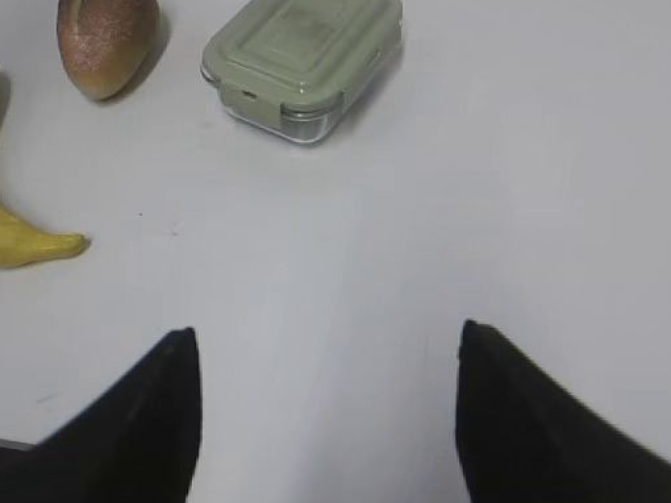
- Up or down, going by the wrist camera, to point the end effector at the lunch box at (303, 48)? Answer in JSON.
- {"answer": "up"}
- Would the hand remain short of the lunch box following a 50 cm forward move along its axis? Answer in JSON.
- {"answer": false}
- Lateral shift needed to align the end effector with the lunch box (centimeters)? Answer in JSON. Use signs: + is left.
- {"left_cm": 1.0}
